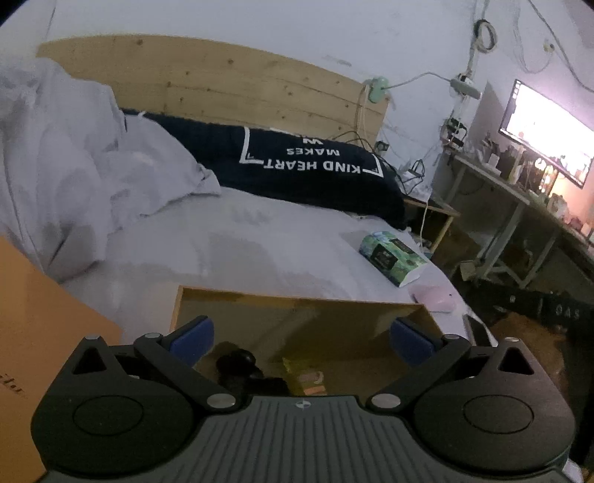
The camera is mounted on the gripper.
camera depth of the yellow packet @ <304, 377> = 0.282 meters
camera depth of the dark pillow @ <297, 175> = 0.735 meters
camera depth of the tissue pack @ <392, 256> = 0.558 meters
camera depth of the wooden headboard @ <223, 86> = 0.785 meters
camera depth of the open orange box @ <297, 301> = 0.272 meters
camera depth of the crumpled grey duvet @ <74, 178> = 0.285 meters
